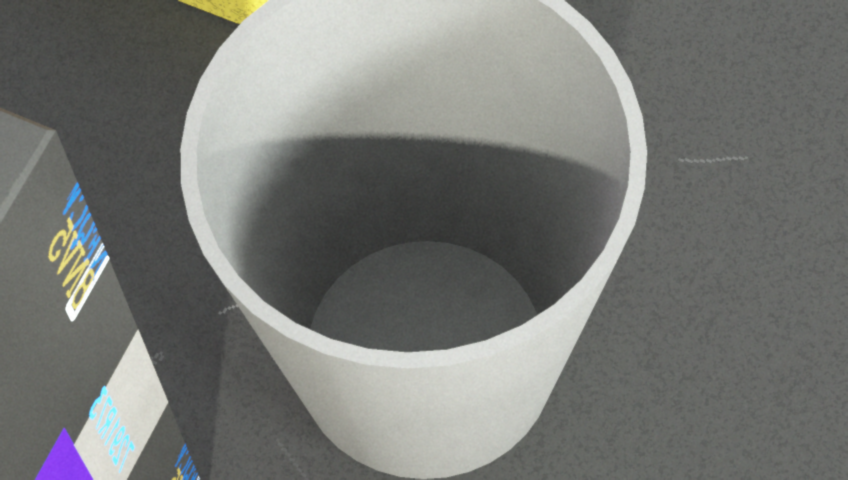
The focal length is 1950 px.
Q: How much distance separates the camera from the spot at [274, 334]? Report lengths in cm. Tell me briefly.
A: Looks like 35.7 cm.
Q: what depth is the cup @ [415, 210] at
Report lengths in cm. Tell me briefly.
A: It's 45.6 cm away.
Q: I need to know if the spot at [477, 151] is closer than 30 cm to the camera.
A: no
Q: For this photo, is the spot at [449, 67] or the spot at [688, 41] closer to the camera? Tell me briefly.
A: Should be the spot at [449, 67].
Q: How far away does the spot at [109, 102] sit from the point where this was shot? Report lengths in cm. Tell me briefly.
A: 49.0 cm.
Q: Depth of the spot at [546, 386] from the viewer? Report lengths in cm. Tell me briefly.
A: 40.9 cm, roughly.
